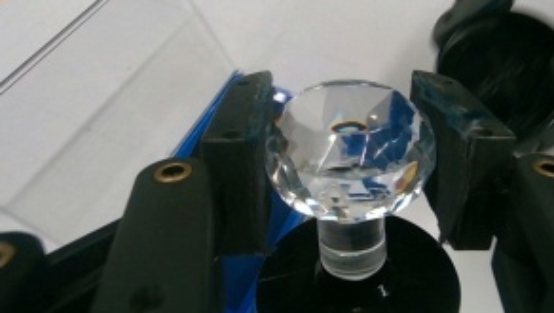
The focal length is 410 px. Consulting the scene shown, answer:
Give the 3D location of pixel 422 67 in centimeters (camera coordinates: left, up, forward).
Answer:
(-10.2, 6.2, 27.5)

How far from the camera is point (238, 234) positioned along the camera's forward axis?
0.088 meters

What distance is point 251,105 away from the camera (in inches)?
3.71

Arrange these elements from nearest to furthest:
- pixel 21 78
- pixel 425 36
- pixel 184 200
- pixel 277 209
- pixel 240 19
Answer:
pixel 184 200 → pixel 21 78 → pixel 277 209 → pixel 425 36 → pixel 240 19

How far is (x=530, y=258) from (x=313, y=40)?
9.91 inches

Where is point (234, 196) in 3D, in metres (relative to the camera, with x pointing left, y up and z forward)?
(0.008, -0.008, 0.084)

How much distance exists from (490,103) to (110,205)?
205 millimetres

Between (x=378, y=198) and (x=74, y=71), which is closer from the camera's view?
(x=378, y=198)

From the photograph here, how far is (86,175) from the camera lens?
0.256m

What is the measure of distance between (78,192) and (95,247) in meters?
0.192

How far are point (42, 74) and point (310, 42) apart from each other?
0.173 meters

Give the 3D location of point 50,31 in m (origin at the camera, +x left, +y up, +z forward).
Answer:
(0.170, 0.095, 0.325)

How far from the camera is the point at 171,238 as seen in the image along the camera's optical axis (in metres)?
0.064

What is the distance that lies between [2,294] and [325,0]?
30.6 cm

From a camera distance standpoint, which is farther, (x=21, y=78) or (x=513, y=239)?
(x=21, y=78)

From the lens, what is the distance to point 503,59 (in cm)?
15.5

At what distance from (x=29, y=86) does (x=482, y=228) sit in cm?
18.3

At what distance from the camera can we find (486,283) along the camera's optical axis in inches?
7.89

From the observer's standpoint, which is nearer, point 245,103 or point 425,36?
point 245,103

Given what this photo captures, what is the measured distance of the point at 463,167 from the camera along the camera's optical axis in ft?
0.258

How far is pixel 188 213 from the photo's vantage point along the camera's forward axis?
0.227ft

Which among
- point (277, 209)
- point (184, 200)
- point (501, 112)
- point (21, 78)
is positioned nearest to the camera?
point (184, 200)

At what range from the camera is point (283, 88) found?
274 mm
